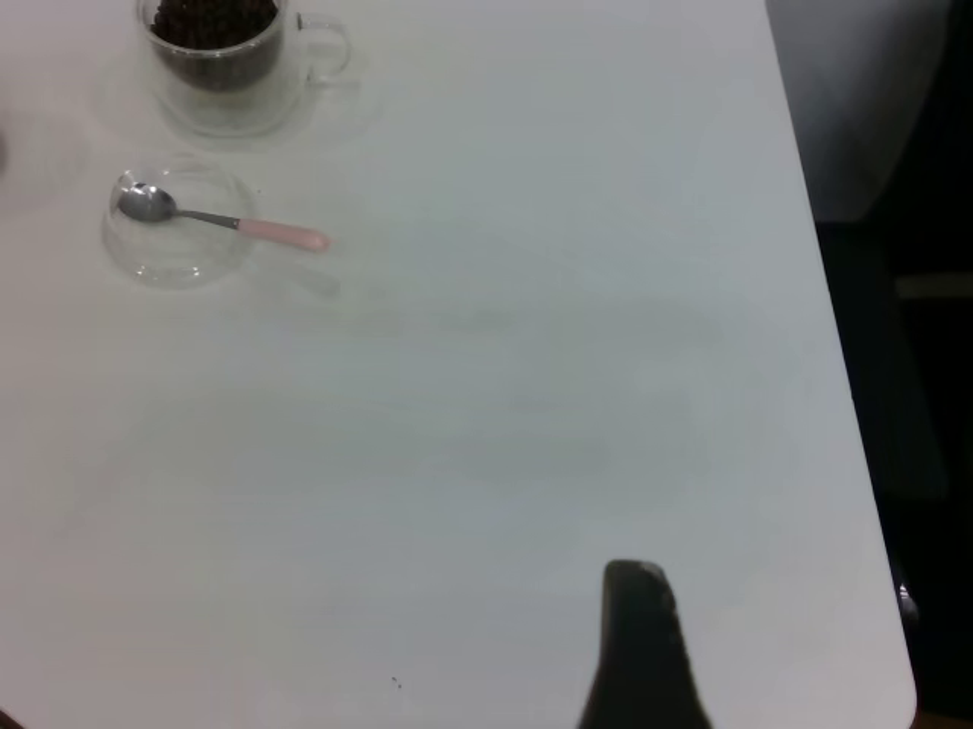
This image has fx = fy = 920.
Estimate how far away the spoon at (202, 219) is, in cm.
55.4
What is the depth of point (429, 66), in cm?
62.4
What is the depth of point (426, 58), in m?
0.627
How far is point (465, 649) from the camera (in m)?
0.447
